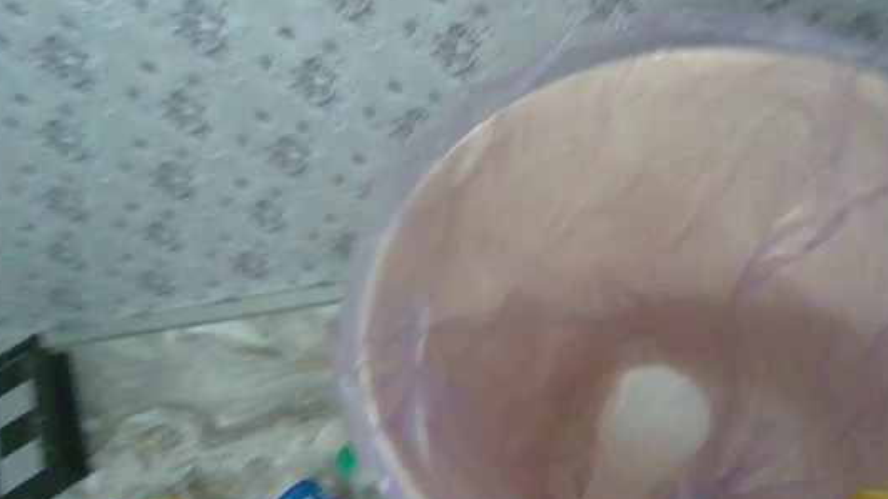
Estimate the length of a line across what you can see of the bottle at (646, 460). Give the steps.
Physical span ≈ 4.6 cm
Endpoints: (597, 436), (679, 476)
Apparent span = √((679 - 597)² + (476 - 436)²) = 91 px
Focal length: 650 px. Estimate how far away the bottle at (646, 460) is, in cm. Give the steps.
Depth = focal length × physical span / apparent span = 650 × 4.6 / 91 = 32.9 cm
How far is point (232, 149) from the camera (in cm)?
56.1
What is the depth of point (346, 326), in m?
0.274
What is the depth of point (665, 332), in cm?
45.9
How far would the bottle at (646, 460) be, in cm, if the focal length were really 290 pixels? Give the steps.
Depth = focal length × physical span / apparent span = 290 × 4.6 / 91 = 14.7 cm
